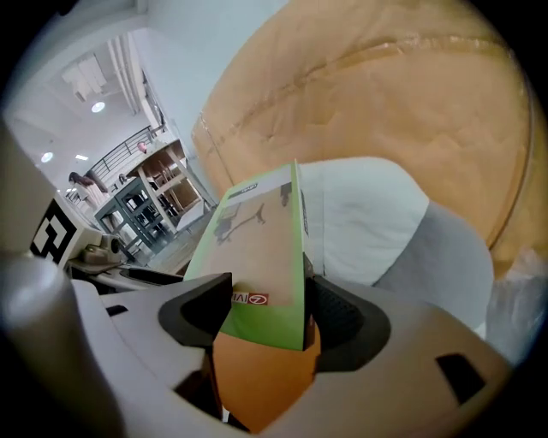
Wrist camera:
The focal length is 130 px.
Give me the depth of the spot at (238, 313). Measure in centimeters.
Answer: 8.2 centimeters
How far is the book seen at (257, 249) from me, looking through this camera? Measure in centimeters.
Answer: 10.8 centimeters
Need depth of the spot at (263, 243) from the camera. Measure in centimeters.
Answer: 11.0 centimeters
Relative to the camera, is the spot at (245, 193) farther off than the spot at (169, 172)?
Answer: No
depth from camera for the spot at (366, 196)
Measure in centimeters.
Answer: 23.0 centimeters
